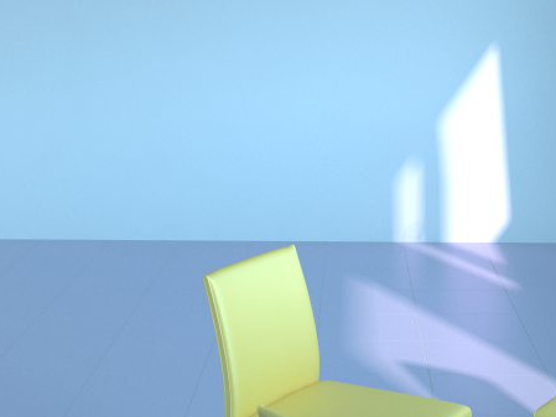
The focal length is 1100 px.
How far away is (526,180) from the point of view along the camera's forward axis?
5626mm

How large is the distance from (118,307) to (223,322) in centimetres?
232

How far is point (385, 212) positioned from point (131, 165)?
1357 millimetres

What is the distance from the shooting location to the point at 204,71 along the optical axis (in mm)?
5696

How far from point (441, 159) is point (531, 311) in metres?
1.33

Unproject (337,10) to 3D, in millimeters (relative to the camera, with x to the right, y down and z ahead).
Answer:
(300, -1012, 5632)

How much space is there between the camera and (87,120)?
581 centimetres

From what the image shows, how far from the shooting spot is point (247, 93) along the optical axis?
5689 millimetres

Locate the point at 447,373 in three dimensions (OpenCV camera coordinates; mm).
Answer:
(571, 558, 3821)

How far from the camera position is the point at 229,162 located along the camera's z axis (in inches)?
227

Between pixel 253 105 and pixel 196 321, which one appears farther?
pixel 253 105

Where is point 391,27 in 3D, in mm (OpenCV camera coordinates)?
(572, -917, 5620)

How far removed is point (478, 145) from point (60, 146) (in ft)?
7.19

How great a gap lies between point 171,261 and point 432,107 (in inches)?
60.3

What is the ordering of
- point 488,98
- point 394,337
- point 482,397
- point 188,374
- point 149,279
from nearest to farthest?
1. point 482,397
2. point 188,374
3. point 394,337
4. point 149,279
5. point 488,98

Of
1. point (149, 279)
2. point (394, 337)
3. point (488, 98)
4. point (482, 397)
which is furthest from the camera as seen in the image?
point (488, 98)

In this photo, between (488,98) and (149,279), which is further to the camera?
(488,98)

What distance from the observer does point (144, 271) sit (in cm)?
524

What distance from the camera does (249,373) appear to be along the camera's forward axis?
248cm

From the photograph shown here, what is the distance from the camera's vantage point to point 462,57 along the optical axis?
18.4ft

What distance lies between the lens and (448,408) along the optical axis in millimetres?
2488

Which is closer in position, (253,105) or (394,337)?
(394,337)

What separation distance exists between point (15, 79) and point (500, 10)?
255cm
